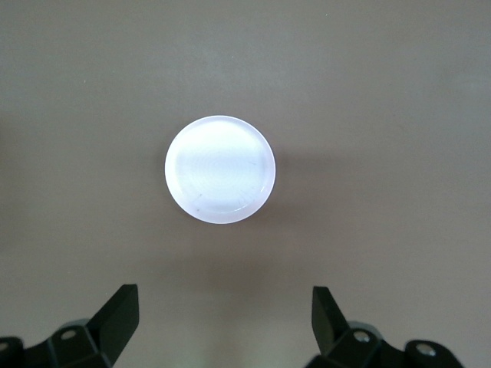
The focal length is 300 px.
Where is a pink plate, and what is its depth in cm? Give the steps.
Location: (220, 181)
Endpoints: (164, 169), (275, 169)
Size in the image = 275 - 164 = 111 px
Real size ≈ 18.7 cm
Depth = focal length × real size / size in the image = 300 × 18.7 / 111 = 50.5 cm
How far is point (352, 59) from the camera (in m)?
0.479
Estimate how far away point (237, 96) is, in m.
0.488
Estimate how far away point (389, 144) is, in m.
0.514
